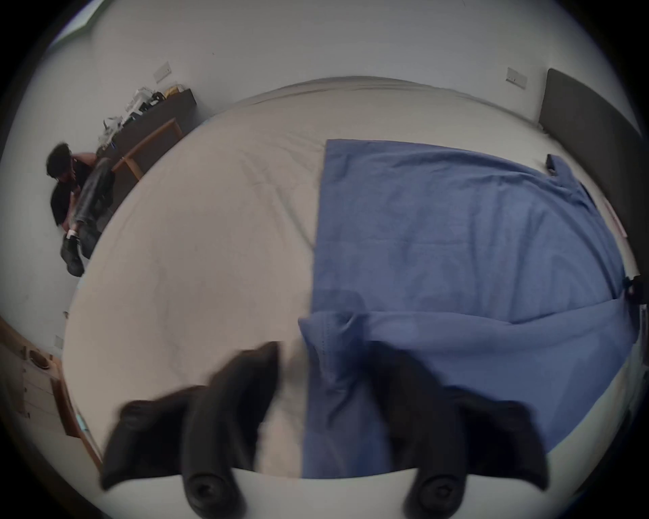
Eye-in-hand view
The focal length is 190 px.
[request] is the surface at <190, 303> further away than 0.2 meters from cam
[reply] No
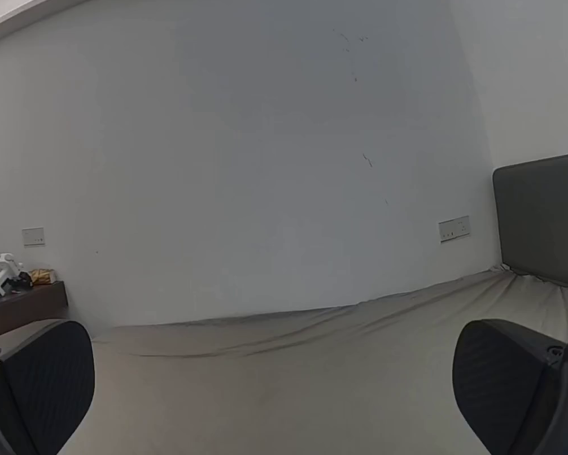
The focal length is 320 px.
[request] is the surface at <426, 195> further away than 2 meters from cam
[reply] No
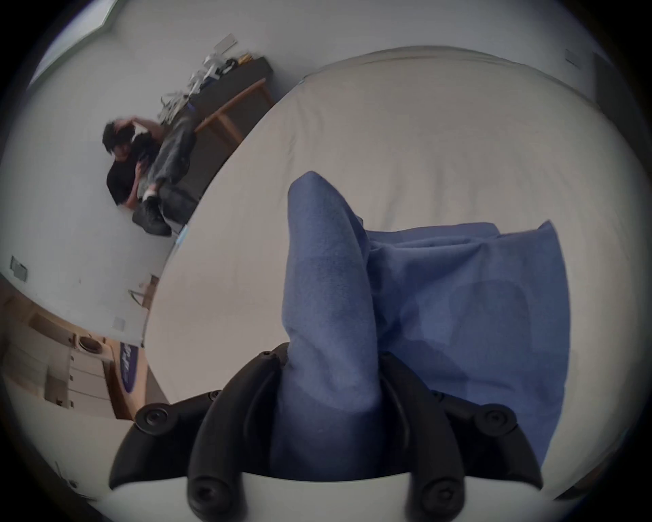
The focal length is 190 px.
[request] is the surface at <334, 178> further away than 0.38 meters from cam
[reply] No
